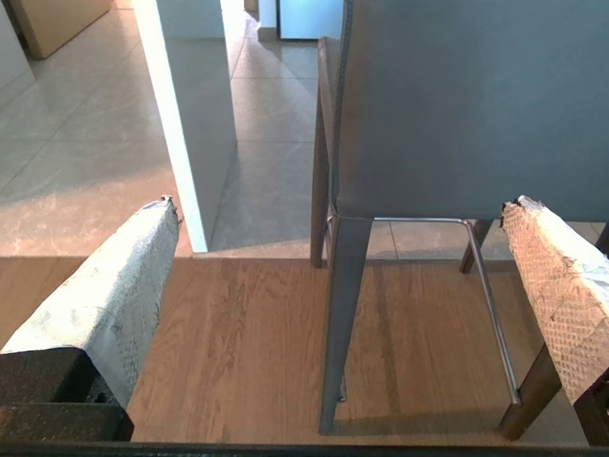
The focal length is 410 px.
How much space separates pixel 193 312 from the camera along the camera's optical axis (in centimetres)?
95.1

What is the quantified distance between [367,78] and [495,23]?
94mm

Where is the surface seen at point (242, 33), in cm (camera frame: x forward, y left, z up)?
(240.6, 36.0, 113.0)

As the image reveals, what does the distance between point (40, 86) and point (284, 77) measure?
3.628 feet

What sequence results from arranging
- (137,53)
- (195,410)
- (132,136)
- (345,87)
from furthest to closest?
(137,53)
(132,136)
(195,410)
(345,87)

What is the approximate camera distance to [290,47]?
224.4 centimetres

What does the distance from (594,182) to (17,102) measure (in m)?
2.072

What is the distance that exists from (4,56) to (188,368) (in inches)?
65.75

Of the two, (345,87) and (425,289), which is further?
(425,289)

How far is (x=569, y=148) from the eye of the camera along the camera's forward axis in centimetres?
35.1

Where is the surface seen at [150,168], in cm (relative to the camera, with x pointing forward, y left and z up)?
(139.0, 51.7, 20.2)

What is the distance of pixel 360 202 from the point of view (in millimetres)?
397

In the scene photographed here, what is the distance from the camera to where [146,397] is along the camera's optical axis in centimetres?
80.4

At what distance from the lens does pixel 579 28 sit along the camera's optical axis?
0.285m

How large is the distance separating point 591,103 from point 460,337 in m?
0.694

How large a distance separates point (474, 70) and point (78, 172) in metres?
1.374

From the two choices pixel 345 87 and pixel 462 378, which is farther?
pixel 462 378

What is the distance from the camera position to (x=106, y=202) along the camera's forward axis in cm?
124.5

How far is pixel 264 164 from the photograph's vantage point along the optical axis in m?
1.408

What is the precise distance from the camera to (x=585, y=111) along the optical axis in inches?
12.89

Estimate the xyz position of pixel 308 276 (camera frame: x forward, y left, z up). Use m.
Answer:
(1.041, -0.010, -0.120)

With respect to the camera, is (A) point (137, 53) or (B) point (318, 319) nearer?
(B) point (318, 319)

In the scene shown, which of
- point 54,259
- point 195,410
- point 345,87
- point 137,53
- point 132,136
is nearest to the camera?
point 345,87
